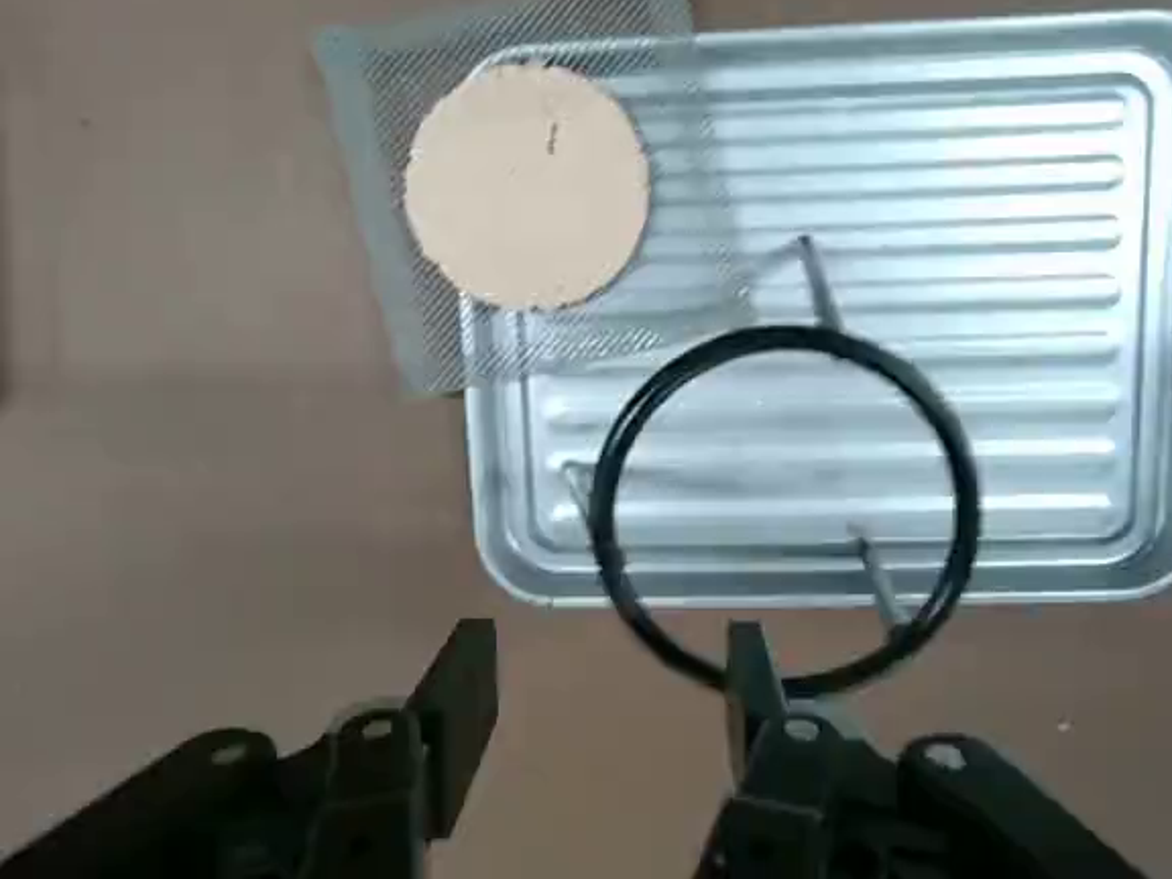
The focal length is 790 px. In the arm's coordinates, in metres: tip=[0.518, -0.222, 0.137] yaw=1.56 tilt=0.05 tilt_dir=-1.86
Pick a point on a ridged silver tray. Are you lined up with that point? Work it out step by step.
Ridged silver tray: at (1138, 310)
Spot straight below the gripper: (657, 496)
Offset right in the picture ~ 0.168 m
Offset up in the picture ~ 0.068 m
Picture right, in the arm's axes = (cos(yaw), sin(yaw)) = (cos(1.56), sin(1.56)) = (0.011, 1.000)
Picture up, in the arm's axes = (-sin(yaw), cos(yaw)) = (-1.000, 0.011)
Move = offset right * picture right + offset up * picture up = 0.168 * (0.011, 1.000) + 0.068 * (-1.000, 0.011) = (-0.066, 0.169) m
Target = tip + move = (0.518, -0.222) + (-0.066, 0.169) = (0.452, -0.053) m
Length of the move = sqrt((-0.066)**2 + 0.169**2) = 0.181 m
Lined up (within 0.02 m)? 0.181 >= 0.02, so no
